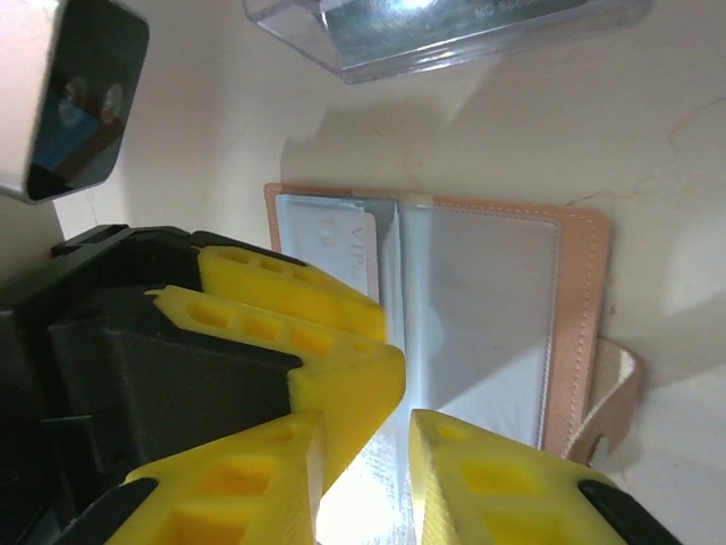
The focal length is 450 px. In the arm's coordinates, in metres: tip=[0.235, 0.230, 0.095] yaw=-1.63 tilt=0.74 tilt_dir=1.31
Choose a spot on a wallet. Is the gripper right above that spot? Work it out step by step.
Wallet: at (488, 286)
Spot straight below the gripper: (512, 324)
Error right in the image ≈ -0.010 m
Error up in the image ≈ 0.010 m
Image right, in the arm's axes = (cos(yaw), sin(yaw)) = (cos(-1.63), sin(-1.63)) = (-0.059, -0.998)
Image up, in the arm's axes = (-sin(yaw), cos(yaw)) = (0.998, -0.059)
Move = error right · image right + error up · image up = -0.010 · (-0.059, -0.998) + 0.010 · (0.998, -0.059) = (0.011, 0.009) m
Goal = tip + move = (0.235, 0.230) + (0.011, 0.009) = (0.246, 0.239) m
Distance to move = √(0.011² + 0.009²) = 0.014 m
Lined up (within 0.02 m)? 0.014 < 0.02, so yes
